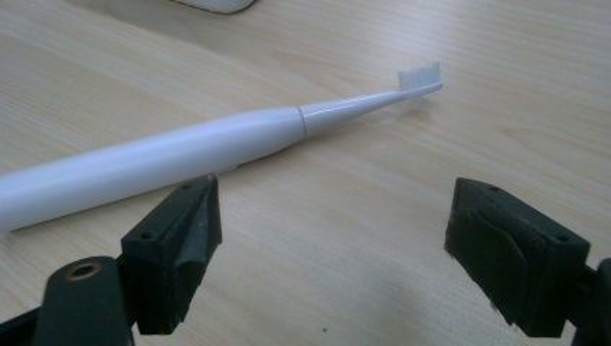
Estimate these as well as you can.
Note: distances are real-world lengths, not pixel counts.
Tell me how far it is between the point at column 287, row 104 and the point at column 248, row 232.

Around 8.1 centimeters, point to point.

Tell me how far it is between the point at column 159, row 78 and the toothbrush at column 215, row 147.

Around 8.8 centimeters, point to point.

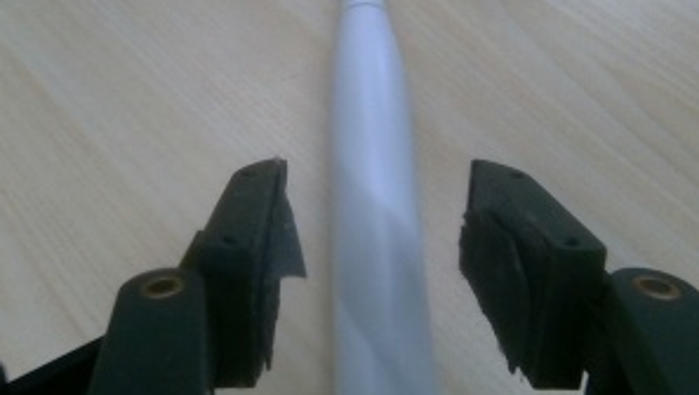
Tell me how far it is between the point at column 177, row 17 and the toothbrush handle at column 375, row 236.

Around 11.0 centimeters, point to point.

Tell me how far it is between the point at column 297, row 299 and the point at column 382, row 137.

Around 5.3 centimeters, point to point.

